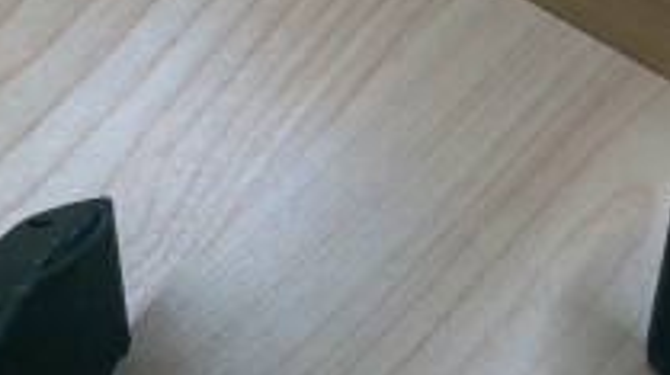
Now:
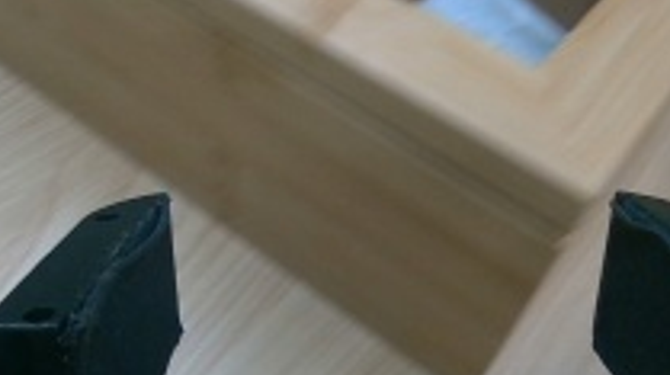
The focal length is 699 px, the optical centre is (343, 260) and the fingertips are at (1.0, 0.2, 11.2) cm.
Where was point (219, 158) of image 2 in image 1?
out of view
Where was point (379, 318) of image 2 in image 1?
[611, 32]
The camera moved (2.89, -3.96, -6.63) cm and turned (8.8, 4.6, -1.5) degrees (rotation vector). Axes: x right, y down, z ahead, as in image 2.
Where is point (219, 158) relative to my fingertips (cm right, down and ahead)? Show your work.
In image 1: out of view, so can't triangulate
Depth by eye ≈ 18.8 cm
Right of the camera = (x - centre x) * depth / focal length = (219 - 343) * 18.8 / 699 = -3.3 cm
Down from the camera = (y - centre y) * depth / focal length = (158 - 260) * 18.8 / 699 = -2.7 cm
From the fingertips = (right, down, depth) - fingertips = (-3.3, -2.7, 18.8) - (1.0, 0.2, 11.2) = (-4.3, -2.9, 7.6) cm
Between the fingers? no
